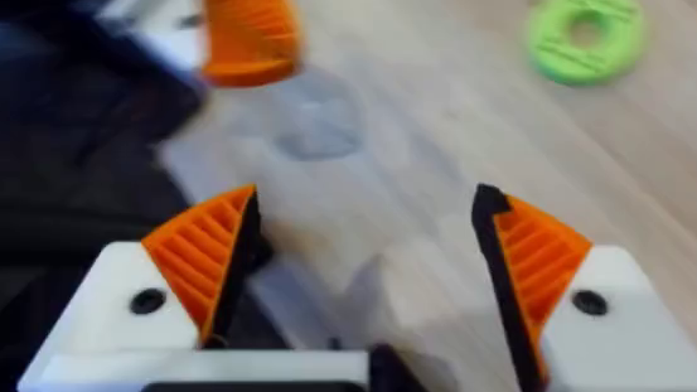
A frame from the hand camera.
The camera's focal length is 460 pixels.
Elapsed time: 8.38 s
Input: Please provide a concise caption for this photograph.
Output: An open gripper with ribbed orange fingers is held above a blurred, pale wood-toned surface.
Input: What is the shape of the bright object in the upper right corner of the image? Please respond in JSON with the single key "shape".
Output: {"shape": "ring"}
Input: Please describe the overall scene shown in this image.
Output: The view looks between two white gripper jaws fitted with ribbed orange and black fingers, above a pale, wood-toned surface. A bright green ring-shaped object lies at the upper right, and another orange item is partly visible near the top left. The background is blurred, with a dark area along the left side.
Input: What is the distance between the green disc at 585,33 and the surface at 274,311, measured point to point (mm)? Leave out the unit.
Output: 374
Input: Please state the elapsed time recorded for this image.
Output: The recorded elapsed time is 8.38 s.
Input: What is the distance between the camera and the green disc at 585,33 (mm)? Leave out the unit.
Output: 395
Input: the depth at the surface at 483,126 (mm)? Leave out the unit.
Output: 409
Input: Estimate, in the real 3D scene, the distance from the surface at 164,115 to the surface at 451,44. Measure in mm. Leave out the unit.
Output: 299
